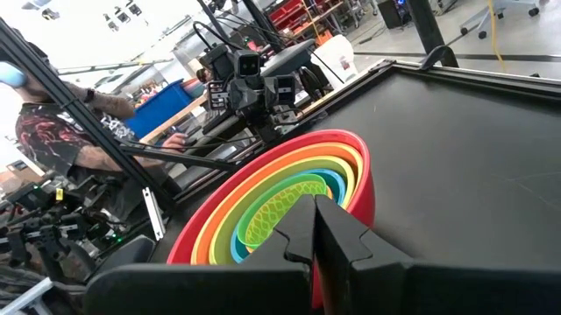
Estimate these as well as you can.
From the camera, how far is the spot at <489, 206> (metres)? around 0.270 m
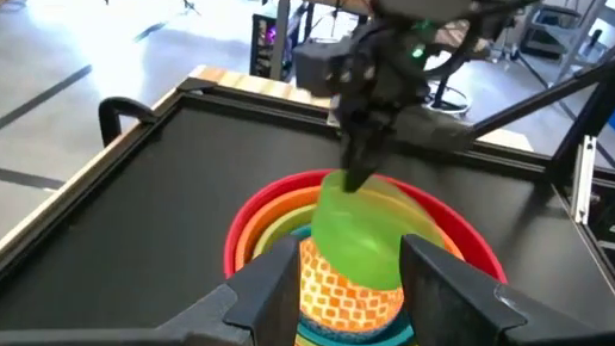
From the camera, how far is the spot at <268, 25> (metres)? around 2.627 m
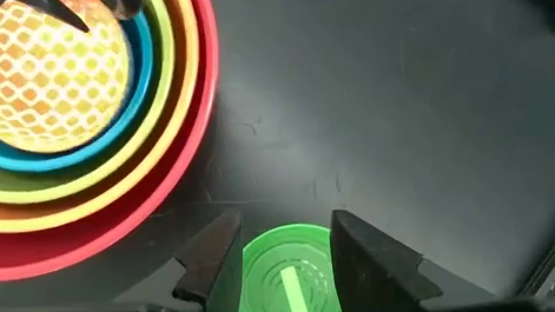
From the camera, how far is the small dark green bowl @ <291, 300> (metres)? around 0.316 m
